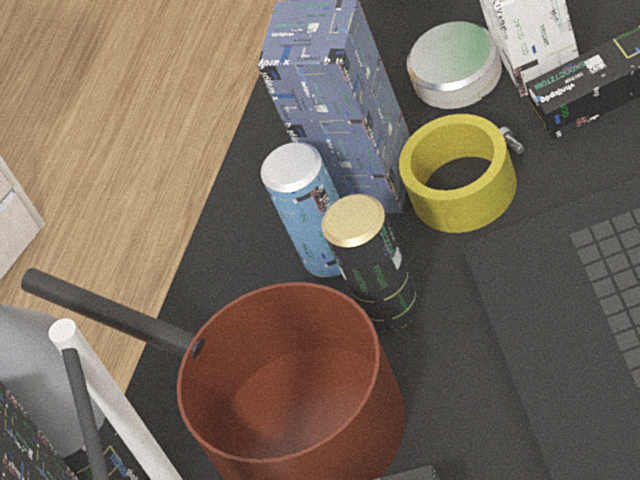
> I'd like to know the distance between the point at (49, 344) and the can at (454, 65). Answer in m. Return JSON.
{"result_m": 0.5}
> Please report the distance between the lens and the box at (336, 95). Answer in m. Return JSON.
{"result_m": 1.5}
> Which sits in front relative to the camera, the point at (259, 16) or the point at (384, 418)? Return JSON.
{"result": "point at (384, 418)"}
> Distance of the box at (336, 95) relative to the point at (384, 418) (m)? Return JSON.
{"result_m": 0.3}
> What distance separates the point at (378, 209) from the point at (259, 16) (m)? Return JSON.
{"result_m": 1.6}
